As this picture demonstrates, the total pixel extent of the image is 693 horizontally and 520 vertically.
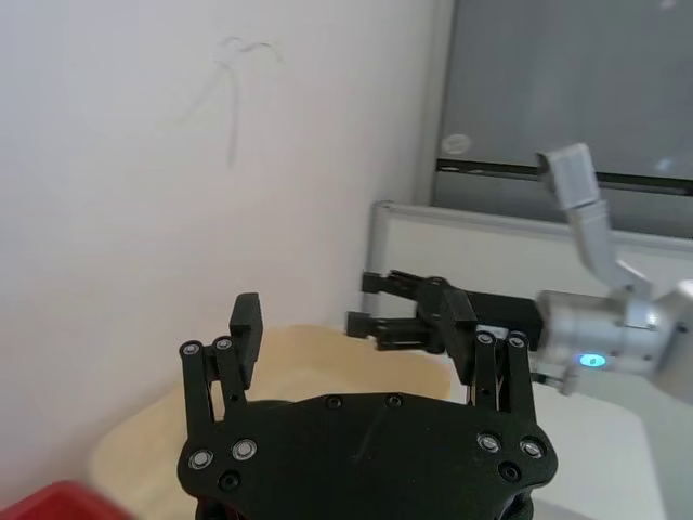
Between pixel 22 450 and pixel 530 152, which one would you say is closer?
pixel 22 450

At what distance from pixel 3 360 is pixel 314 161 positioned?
18.38 inches

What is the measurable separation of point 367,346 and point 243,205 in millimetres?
257

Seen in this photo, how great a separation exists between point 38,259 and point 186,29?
0.256 m

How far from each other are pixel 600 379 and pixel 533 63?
76.4 centimetres

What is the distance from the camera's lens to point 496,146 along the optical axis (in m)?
1.146

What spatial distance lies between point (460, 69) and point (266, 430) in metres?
1.216

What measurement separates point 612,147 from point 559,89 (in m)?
0.193

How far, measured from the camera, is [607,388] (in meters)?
0.816

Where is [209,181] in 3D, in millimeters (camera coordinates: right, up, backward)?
(-156, 95, -484)

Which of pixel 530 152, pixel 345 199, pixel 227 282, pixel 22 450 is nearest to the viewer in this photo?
pixel 22 450

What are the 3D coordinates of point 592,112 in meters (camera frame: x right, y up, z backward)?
(0.598, 0.372, -1.030)

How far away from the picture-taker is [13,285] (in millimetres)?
330

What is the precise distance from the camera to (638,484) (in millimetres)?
475

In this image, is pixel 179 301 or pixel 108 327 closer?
pixel 108 327

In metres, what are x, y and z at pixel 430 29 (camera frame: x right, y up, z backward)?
(0.201, 0.569, -1.025)

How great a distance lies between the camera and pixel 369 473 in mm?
94

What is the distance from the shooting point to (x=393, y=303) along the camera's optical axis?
0.990 meters

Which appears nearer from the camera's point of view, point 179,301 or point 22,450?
point 22,450

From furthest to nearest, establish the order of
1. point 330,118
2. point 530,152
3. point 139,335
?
1. point 530,152
2. point 330,118
3. point 139,335

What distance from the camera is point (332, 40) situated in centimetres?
64.9

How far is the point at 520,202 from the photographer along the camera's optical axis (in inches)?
45.37

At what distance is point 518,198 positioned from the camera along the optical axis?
3.778 ft
